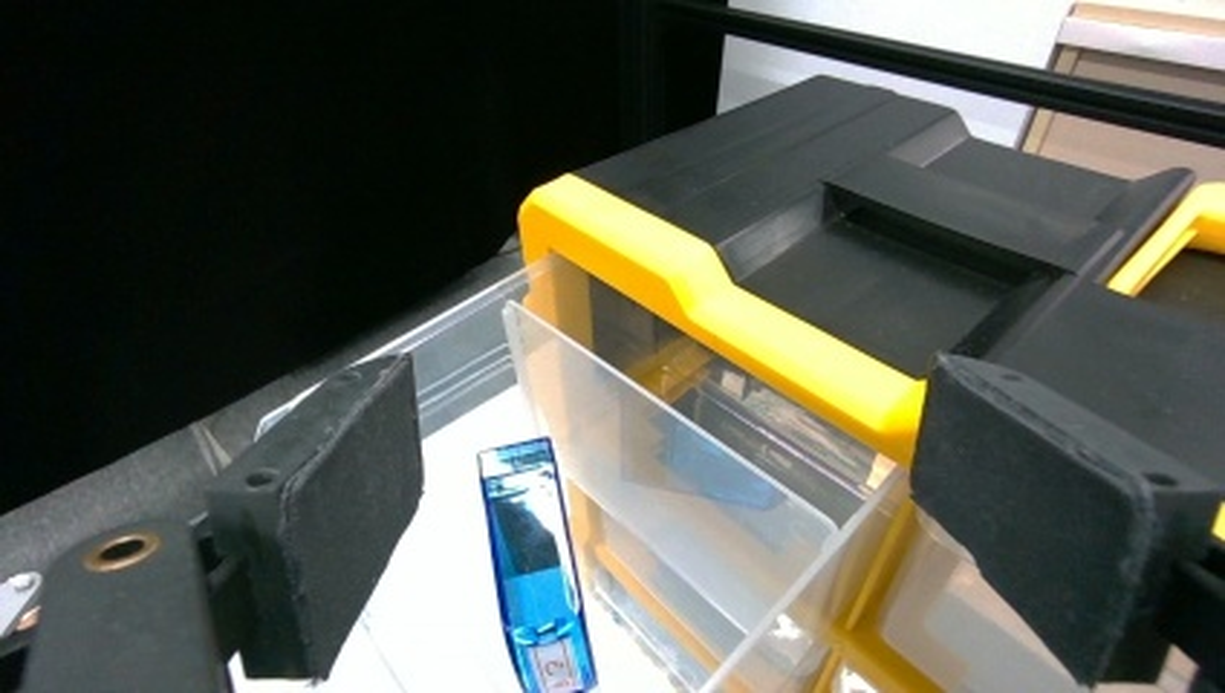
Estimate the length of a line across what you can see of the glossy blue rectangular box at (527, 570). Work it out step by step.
True size ~ 1.9 cm
Endpoints: (496, 576), (573, 562)
Size in pixels = sqrt((573 - 496)**2 + (576 - 562)**2) = 78 px
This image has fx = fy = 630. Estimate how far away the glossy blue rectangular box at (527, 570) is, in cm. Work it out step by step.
Distance = focal length * true size / size in pixels = 630 * 1.9 / 78 = 15.3 cm
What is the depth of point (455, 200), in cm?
135.6
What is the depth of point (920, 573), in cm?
15.5
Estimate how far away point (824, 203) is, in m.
0.18
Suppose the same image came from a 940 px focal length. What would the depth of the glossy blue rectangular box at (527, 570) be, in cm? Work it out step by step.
Distance = focal length * true size / size in pixels = 940 * 1.9 / 78 = 22.9 cm
